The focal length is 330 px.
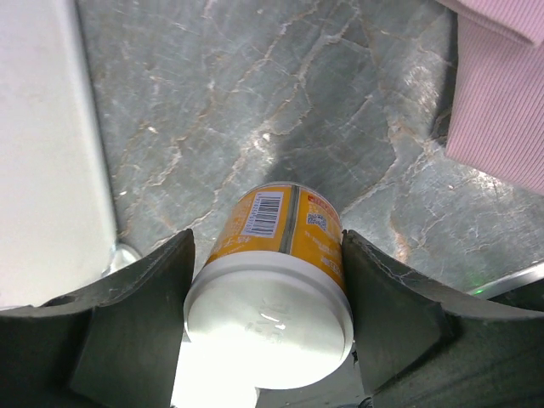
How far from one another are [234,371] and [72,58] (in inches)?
7.96

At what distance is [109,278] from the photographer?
0.09m

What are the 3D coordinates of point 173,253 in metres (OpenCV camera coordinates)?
(-0.034, 0.017, 0.116)

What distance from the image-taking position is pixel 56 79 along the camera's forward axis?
0.19 m

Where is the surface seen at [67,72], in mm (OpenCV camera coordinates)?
(-124, -80, 199)

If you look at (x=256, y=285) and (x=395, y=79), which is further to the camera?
(x=395, y=79)

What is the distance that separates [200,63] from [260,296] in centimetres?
14.8

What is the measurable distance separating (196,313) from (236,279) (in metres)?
0.02

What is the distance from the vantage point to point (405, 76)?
0.554 feet

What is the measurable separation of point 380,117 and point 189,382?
0.635 feet

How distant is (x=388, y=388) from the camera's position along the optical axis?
9.3 cm

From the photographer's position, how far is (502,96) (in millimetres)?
135

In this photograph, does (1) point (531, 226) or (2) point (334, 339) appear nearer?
(2) point (334, 339)

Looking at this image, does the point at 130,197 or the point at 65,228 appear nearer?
the point at 65,228

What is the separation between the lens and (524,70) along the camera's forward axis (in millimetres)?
129

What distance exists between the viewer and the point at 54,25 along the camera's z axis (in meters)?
0.19

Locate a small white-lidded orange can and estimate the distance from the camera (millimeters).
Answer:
(272, 314), 111 millimeters

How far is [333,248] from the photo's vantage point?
132mm
